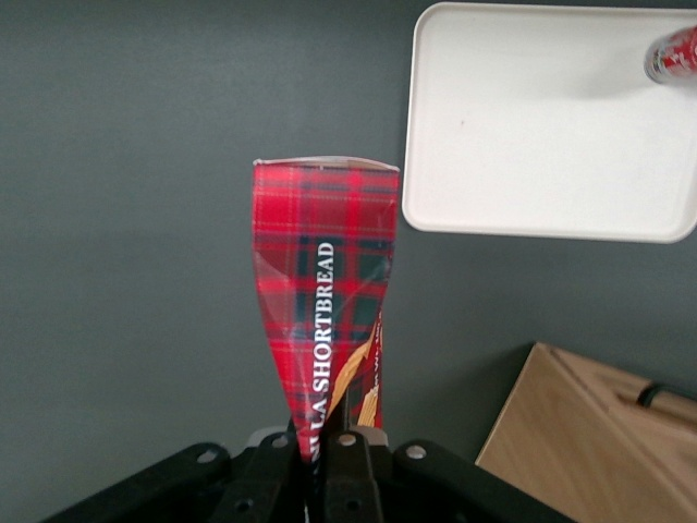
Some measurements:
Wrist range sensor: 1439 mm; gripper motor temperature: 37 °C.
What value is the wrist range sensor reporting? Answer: The wrist range sensor is reporting 1439 mm.
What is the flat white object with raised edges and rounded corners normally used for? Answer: It is a tray, normally used for holding or carrying things.
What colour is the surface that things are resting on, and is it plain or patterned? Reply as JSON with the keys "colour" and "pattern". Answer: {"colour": "dark grey", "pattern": "plain"}
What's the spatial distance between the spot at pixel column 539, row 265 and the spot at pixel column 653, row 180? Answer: 172 mm
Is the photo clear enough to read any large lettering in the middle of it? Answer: Yes, it is clear enough to read the word "SHORTBREAD" there.
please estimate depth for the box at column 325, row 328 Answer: 122 mm
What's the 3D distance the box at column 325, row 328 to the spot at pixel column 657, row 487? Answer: 379 mm
